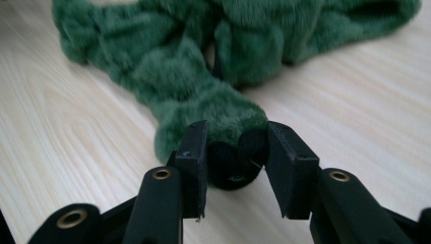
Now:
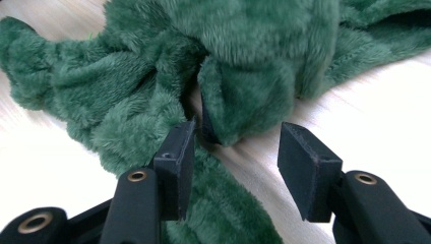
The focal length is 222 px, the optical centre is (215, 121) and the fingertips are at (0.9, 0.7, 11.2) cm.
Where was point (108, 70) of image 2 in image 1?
[145, 25]
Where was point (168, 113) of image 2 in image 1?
[191, 55]
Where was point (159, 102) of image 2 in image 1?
[185, 49]
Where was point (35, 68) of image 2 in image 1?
[85, 25]
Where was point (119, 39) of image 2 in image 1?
[157, 1]
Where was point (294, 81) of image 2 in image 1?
[283, 44]
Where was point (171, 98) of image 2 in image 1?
[195, 46]
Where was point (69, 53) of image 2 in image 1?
[114, 13]
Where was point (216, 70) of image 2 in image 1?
[228, 29]
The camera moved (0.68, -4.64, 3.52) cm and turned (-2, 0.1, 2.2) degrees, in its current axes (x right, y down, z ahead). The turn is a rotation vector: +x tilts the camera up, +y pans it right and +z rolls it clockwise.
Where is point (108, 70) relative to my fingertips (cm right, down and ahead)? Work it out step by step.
Same point in image 1: (145, 25)
Lens distortion: small
With the camera's turn undone = (145, 25) rotated by (2, -0.1, -2.2) degrees = (140, 18)
Disparity in y = 18 - 70 = -52 px
Pixels from centre = 18 - 121 = -103 px
Depth = (focal length * move down - pixels from centre * move ahead) / disparity = (222 * (-4.64) - (-103) * 3.52) / (-52) = (-1030.08 - (-362.56)) / (-52) = -667.52 / (-52) = 12.8 cm
Right of the camera = (x - centre x) * depth / focal length = (108 - 215) * 12.8 / 222 = -6.2 cm
Down from the camera = (y - centre y) * depth / focal length = (70 - 121) * 12.8 / 222 = -2.9 cm
Offset = (right, down, depth) - fingertips = (-6.2, -2.9, 12.8) - (0.9, 0.7, 11.2) = (-7.1, -3.6, 1.6) cm
Between the fingers? no
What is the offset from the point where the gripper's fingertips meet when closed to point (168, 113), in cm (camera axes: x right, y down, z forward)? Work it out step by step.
Same point in image 1: (191, 55)
Lens distortion: small
With the camera's turn undone = (191, 55) rotated by (2, -0.1, -2.2) degrees = (188, 47)
Disparity in y = 47 - 113 = -66 px
Pixels from centre = 47 - 121 = -74 px
Depth = (focal length * move down - pixels from centre * move ahead) / disparity = (222 * (-4.64) - (-74) * 3.52) / (-66) = (-1030.08 - (-260.48)) / (-66) = -769.6 / (-66) = 11.7 cm
Right of the camera = (x - centre x) * depth / focal length = (168 - 215) * 11.7 / 222 = -2.5 cm
Down from the camera = (y - centre y) * depth / focal length = (113 - 121) * 11.7 / 222 = -0.4 cm
Offset = (right, down, depth) - fingertips = (-2.5, -0.4, 11.7) - (0.9, 0.7, 11.2) = (-3.4, -1.1, 0.5) cm
Between the fingers? maybe
